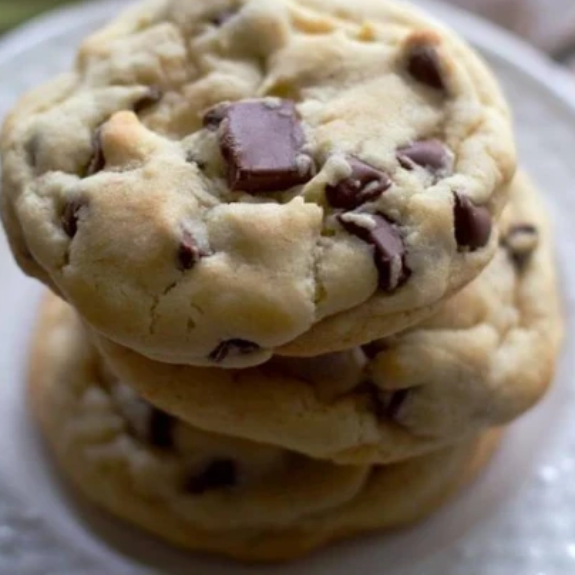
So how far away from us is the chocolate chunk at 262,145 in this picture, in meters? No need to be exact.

The camera is separated from the chocolate chunk at 262,145 by 0.26 m.

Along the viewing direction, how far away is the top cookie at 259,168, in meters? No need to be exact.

The range from the camera to the top cookie at 259,168 is 0.26 m.

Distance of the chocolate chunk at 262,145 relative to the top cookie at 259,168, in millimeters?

The distance from the top cookie at 259,168 to the chocolate chunk at 262,145 is 5 mm.

